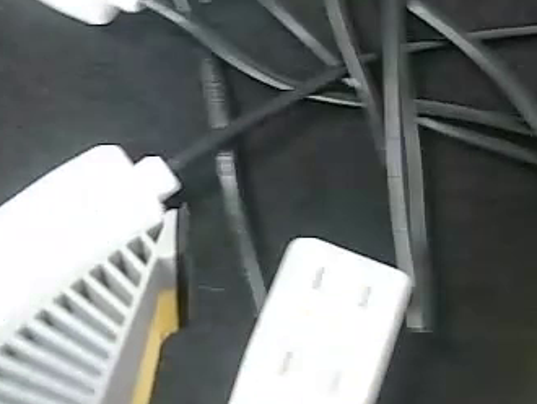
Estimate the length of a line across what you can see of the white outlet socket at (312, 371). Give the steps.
Actual size ~ 3.2 cm
Opposite edges: (246, 346), (378, 397)
Apparent size = sqrt((378 - 246)**2 + (397 - 346)**2) = 142 px
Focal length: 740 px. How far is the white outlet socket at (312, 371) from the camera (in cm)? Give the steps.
Depth = focal length * actual size / apparent size = 740 * 3.2 / 142 = 16.7 cm
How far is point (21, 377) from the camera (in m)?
0.089
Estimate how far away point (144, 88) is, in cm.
23.3
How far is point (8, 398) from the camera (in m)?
0.086
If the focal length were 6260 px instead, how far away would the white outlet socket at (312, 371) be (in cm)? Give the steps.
Depth = focal length * actual size / apparent size = 6260 * 3.2 / 142 = 141.1 cm
